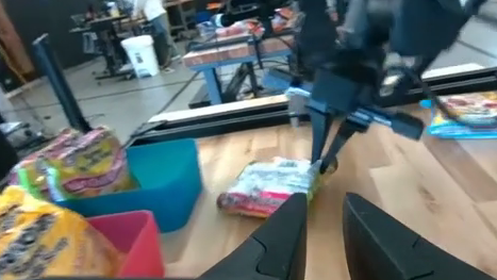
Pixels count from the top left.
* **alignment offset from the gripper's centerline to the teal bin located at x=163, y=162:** Left 8.0 inches / down 5.1 inches.
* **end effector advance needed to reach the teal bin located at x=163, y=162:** 14.3 inches.
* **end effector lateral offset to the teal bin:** Left 8.0 inches.
